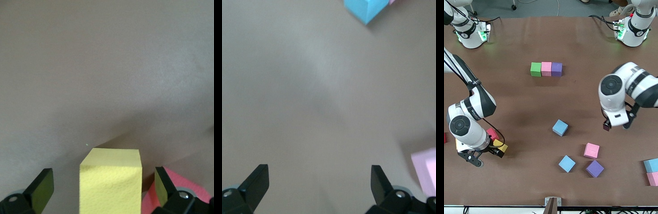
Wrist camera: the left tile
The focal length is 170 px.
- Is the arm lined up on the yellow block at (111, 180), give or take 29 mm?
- yes
